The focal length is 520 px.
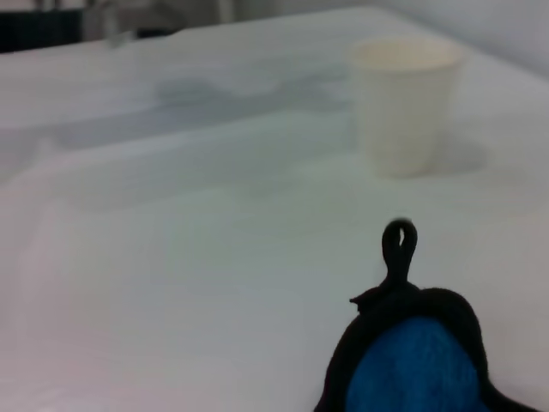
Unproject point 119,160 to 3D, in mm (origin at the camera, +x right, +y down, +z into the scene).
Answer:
(-125, -36, 405)

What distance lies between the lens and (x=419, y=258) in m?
0.290

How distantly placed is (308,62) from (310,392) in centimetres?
42.5

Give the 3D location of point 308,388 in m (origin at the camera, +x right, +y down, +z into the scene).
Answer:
(0.012, 0.078, 0.223)

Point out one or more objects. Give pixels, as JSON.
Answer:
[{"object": "rag", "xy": [412, 364]}]

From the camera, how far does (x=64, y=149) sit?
0.427 metres

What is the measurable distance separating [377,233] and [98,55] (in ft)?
1.545

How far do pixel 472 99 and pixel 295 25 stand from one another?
309 millimetres

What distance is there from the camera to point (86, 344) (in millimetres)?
252

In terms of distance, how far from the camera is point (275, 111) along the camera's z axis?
0.469 metres

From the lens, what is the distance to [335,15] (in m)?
0.727

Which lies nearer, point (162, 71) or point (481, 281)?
point (481, 281)

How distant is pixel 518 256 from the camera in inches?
11.31

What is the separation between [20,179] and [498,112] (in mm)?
385

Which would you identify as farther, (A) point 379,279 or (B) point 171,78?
(B) point 171,78

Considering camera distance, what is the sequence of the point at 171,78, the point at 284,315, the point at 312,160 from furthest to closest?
the point at 171,78 → the point at 312,160 → the point at 284,315

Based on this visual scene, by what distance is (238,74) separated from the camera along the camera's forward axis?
0.554m

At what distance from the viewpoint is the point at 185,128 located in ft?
1.470
